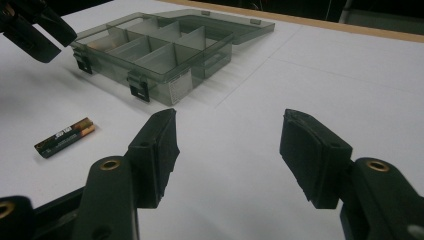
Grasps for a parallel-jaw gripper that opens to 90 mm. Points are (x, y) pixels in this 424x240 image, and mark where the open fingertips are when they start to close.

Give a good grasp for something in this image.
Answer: [[15, 165], [113, 119]]

